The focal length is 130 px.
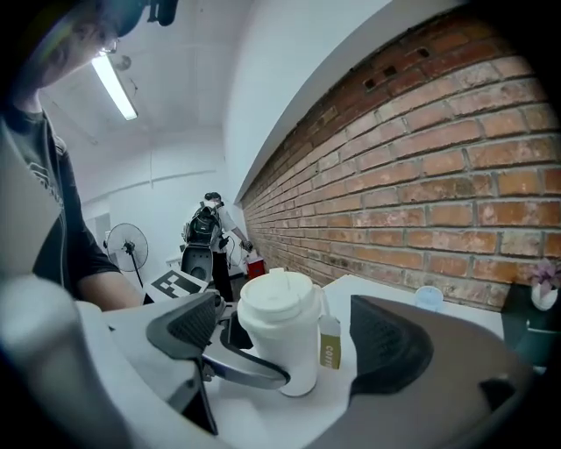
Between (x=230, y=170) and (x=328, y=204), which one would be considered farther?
(x=230, y=170)

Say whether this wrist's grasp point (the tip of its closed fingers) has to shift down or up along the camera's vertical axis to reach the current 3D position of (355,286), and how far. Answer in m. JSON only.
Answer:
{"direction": "down", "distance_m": 0.143}

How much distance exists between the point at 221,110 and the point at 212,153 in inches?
31.19

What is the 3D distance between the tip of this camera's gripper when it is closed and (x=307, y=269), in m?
0.69

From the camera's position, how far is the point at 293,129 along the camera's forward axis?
0.59 metres

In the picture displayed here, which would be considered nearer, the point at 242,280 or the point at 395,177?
the point at 395,177

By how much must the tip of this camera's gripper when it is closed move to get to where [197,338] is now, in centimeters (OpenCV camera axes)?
(-3.8, 0.8, -5.4)

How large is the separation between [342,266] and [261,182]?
97.5 cm

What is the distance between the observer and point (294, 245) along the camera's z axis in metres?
0.83

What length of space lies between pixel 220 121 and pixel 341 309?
3.12 metres

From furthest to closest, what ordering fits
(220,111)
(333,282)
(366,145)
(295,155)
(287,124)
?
(220,111)
(295,155)
(287,124)
(333,282)
(366,145)

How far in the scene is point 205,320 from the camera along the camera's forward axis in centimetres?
6.4

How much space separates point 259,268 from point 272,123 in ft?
5.02

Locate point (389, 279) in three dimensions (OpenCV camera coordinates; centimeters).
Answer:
(33.8, 15.9, 32.4)

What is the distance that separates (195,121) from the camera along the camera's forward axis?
1.79 meters

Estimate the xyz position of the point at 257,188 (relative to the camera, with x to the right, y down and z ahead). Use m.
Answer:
(-0.235, -0.401, 1.318)

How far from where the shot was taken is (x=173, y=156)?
5.952ft

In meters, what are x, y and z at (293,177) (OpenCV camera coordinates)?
(0.073, -0.282, 0.710)

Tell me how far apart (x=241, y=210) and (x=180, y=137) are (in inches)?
73.85

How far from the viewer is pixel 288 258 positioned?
0.95 m

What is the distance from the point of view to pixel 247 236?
230.3 cm

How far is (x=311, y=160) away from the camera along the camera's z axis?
0.55 metres

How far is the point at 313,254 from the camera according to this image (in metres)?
0.68

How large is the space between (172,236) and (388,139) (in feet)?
8.75

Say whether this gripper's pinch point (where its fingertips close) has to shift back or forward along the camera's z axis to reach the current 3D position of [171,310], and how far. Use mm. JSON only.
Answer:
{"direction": "back", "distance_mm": 59}

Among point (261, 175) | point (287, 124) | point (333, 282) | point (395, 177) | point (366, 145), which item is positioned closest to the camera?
point (395, 177)

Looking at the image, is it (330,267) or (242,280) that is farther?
(242,280)
